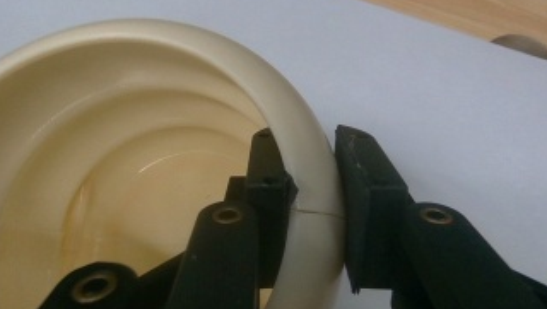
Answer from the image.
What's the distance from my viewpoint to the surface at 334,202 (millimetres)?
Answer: 81 mm
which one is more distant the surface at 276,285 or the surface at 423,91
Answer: the surface at 423,91
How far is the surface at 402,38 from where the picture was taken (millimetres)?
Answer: 253 mm
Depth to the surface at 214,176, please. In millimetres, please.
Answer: 159 mm
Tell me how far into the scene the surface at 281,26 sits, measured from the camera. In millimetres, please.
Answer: 261 mm
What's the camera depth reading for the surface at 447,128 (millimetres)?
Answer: 223 mm
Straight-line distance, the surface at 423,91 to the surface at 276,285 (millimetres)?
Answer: 198 mm
